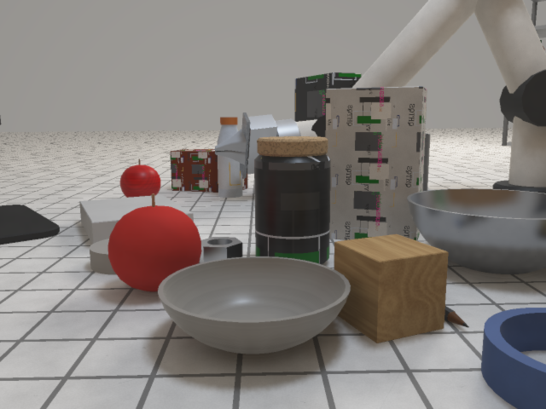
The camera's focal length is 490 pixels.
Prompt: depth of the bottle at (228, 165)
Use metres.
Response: roughly 0.840m

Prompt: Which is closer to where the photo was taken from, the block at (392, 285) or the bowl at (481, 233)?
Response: the block

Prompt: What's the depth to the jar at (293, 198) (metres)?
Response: roughly 0.426m

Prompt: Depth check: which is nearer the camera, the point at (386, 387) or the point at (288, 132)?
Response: the point at (386, 387)

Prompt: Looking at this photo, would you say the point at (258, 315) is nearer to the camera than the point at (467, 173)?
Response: yes

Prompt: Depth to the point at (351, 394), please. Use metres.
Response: roughly 0.248m

